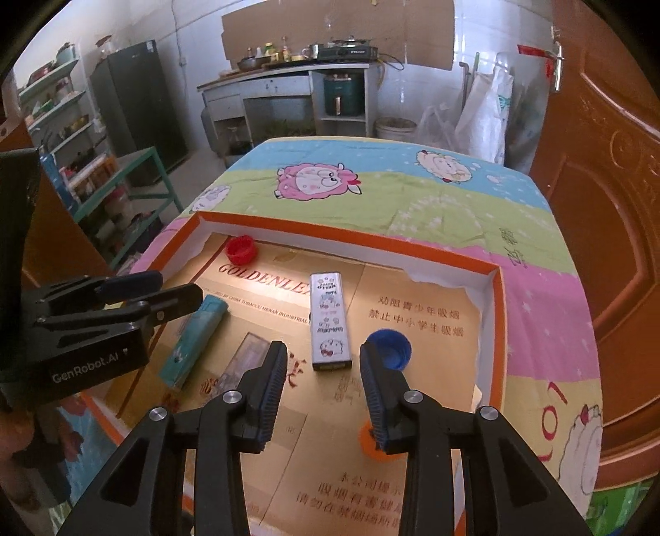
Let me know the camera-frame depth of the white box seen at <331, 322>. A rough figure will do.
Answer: About 17 cm.
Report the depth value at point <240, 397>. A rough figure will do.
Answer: About 8 cm.
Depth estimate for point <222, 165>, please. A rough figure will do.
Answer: About 190 cm.
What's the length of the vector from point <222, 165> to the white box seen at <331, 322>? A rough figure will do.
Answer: About 220 cm.
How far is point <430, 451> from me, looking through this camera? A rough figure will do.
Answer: About 5 cm.
